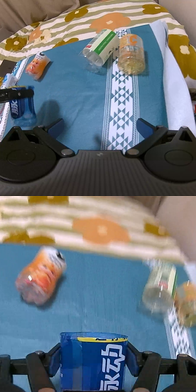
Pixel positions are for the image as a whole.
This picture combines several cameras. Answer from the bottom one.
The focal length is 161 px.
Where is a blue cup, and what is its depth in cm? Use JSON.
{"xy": [93, 360], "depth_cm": 11.7}
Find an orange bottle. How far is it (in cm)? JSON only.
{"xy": [42, 276], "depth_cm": 22.3}
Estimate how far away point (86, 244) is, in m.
0.647
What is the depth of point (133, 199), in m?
1.090
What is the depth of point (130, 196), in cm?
106.9
